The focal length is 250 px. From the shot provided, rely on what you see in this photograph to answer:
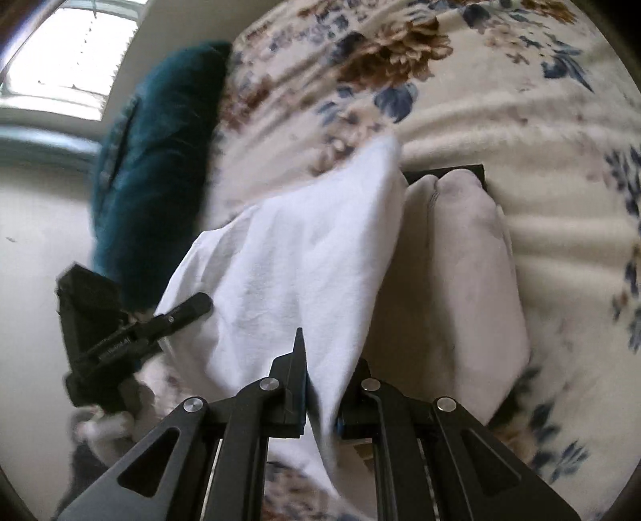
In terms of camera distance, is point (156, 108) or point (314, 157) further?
point (156, 108)

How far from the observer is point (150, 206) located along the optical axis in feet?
1.207

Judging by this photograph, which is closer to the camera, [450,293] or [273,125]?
[450,293]

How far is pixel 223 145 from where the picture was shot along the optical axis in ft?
1.333

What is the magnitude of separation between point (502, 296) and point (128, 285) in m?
0.515

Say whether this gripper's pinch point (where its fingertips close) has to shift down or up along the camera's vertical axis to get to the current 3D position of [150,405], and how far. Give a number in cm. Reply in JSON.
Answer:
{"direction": "down", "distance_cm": 9.8}

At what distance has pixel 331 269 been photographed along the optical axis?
0.111 metres

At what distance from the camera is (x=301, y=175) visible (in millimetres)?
283

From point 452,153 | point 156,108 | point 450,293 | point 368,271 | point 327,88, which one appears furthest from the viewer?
point 156,108

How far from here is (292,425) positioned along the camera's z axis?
0.069m

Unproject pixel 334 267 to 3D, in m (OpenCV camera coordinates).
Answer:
(0.010, -0.001, 0.110)

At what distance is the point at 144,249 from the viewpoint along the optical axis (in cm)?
35.9

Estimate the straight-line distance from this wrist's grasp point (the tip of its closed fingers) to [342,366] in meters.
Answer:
0.043

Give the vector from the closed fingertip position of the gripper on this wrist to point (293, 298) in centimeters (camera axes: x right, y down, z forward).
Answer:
(-1.2, -2.0, 1.1)

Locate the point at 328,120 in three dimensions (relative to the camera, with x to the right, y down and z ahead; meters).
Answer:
(0.019, -0.181, 0.259)

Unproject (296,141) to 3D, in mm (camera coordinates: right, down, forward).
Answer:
(-21, -168, 289)

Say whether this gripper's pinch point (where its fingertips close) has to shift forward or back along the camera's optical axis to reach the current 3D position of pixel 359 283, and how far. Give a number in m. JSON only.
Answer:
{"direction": "back", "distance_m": 0.031}

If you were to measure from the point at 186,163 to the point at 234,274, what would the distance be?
1.252 feet

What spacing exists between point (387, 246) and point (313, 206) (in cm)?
6.2

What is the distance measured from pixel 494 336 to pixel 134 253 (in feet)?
1.609

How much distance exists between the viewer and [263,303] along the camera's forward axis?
157 mm

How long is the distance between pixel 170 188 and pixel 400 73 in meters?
0.430

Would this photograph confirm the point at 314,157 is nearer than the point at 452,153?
No

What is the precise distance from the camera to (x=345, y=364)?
0.287 ft

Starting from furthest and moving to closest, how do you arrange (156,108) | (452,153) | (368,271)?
1. (156,108)
2. (452,153)
3. (368,271)

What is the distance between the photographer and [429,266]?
14.3cm

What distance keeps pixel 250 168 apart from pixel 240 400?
13.66 inches
